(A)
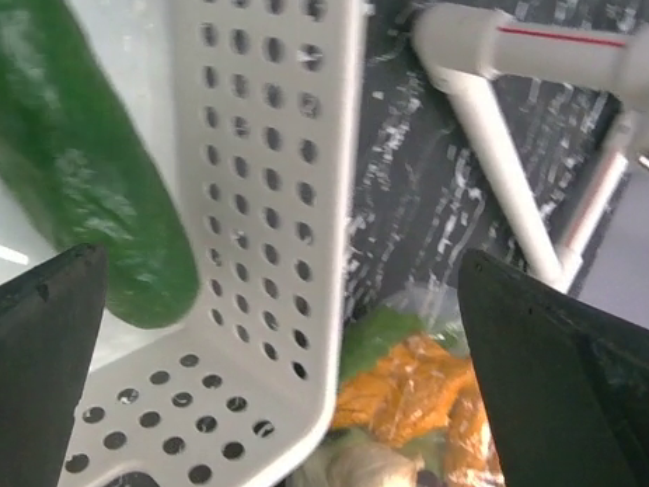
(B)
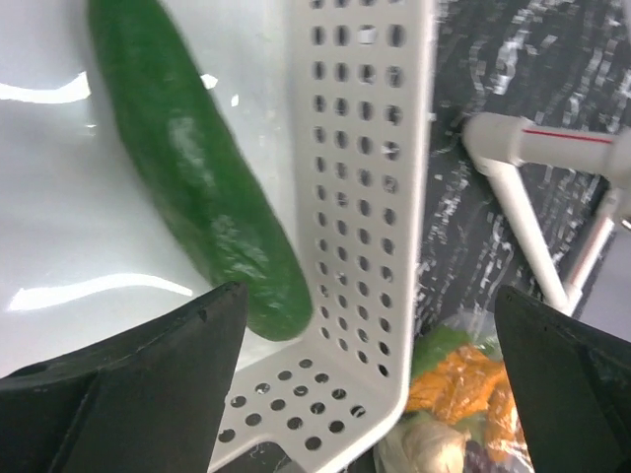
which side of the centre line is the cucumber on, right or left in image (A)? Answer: left
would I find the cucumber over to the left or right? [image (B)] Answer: left
